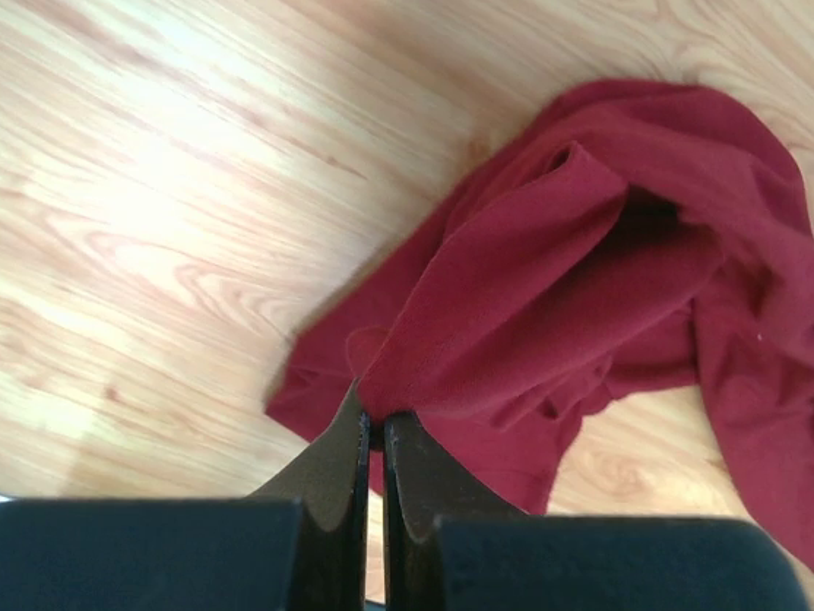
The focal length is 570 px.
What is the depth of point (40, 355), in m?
0.28
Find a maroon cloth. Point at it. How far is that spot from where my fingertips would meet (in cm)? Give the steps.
Where the fingertips would meet: pixel (378, 398), depth: about 14.9 cm
Maroon cloth: pixel (630, 250), depth: about 25.7 cm
Ahead = object depth - fingertip depth = 25.7 - 14.9 = 10.8 cm
Right of the fingertips: about 11.3 cm
Down from the fingertips: about -5.2 cm
Total distance = sqrt(ahead^2 + right^2 + down^2) = sqrt(10.8^2 + 11.3^2 + (-5.2)^2) = 16.5 cm
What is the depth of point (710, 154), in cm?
25.8
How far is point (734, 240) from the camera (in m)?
0.28
